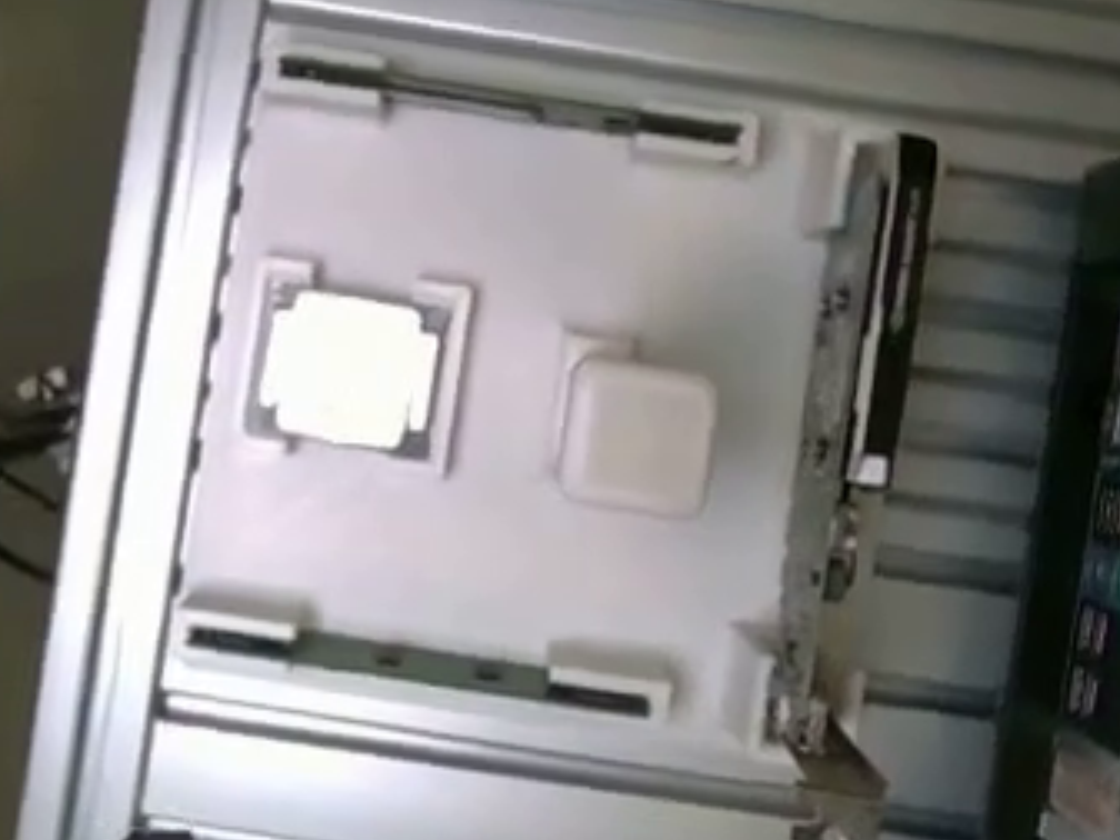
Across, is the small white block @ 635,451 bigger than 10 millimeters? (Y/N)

Y

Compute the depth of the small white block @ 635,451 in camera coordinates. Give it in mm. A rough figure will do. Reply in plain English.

About 258 millimeters.

